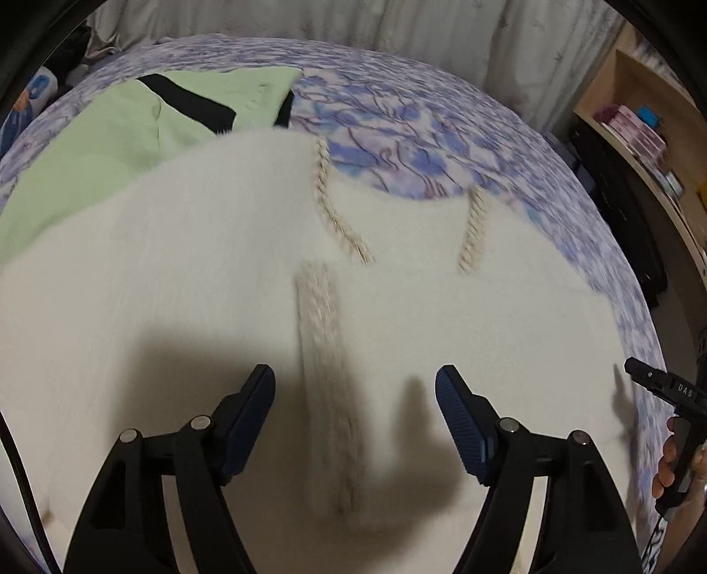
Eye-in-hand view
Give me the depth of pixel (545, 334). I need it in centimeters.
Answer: 19.2 cm
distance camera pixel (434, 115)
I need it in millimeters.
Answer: 371 mm
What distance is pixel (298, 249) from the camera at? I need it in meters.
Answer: 0.158 m
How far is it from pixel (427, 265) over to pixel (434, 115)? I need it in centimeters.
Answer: 34.8 cm
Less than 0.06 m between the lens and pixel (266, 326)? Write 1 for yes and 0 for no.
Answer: 0
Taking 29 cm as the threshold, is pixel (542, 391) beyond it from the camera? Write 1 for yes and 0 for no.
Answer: 0
